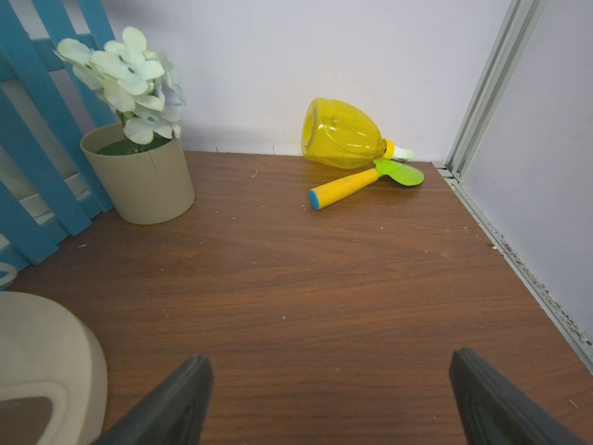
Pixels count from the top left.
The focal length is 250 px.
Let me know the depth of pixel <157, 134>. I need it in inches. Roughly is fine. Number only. 11
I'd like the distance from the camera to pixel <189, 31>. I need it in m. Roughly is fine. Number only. 0.34
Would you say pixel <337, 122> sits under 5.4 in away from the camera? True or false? False.
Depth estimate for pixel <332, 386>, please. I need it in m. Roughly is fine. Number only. 0.17
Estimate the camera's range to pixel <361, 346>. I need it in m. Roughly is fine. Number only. 0.19
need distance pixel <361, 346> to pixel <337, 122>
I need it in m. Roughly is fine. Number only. 0.26
